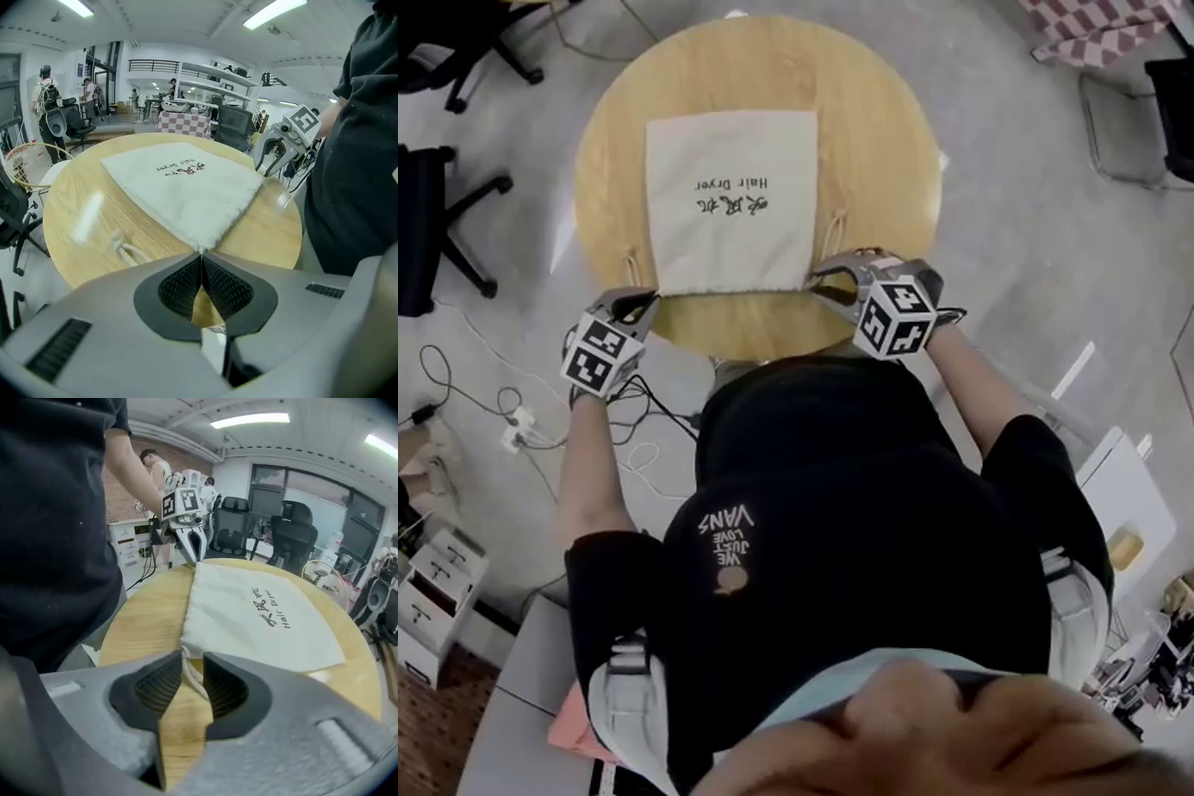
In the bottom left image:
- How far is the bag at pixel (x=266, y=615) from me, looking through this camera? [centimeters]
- About 19.2 centimeters from the camera.
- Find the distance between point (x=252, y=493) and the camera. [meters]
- Close to 2.557 meters.
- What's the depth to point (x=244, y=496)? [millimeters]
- It's 2609 millimeters away.
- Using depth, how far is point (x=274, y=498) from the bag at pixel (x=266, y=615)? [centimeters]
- Just about 390.2 centimeters.
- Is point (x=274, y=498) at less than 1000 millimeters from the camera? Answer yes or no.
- no
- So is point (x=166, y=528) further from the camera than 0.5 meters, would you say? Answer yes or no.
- no
